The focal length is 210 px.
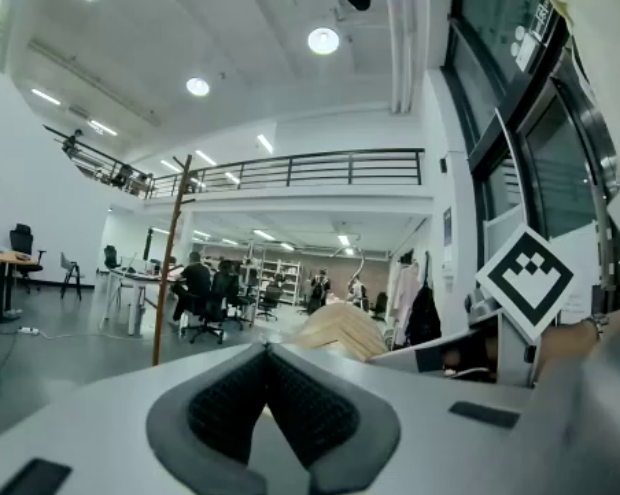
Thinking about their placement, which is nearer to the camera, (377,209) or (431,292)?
(431,292)

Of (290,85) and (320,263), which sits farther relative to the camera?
(320,263)

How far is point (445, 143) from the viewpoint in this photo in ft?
8.718

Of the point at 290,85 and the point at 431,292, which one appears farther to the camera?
the point at 290,85

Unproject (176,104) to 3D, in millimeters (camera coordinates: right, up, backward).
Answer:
(-4023, 4619, -4880)

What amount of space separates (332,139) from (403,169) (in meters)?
1.751

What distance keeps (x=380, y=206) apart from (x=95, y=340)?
187.66 inches

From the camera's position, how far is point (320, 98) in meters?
4.682

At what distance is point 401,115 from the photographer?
4.237m

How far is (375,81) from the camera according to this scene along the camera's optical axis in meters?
4.402

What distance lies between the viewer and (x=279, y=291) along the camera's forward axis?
6384 millimetres

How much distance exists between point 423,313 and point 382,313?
277.41 inches

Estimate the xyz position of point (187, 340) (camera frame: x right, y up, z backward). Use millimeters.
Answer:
(-1666, -1342, -2431)

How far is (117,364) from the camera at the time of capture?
1.317 m

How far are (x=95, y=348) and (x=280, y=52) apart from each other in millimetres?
6394

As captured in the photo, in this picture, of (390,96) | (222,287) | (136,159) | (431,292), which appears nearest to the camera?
(431,292)

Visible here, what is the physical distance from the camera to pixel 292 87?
4.760m

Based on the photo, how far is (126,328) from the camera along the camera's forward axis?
214.6 cm

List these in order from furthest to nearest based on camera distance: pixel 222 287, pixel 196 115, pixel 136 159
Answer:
1. pixel 136 159
2. pixel 196 115
3. pixel 222 287

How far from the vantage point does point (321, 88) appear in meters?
4.634

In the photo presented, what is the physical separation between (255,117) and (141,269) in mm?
5171

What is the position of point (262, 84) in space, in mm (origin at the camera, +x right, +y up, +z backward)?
(-1080, 4407, -4605)

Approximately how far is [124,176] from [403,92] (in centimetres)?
803.0
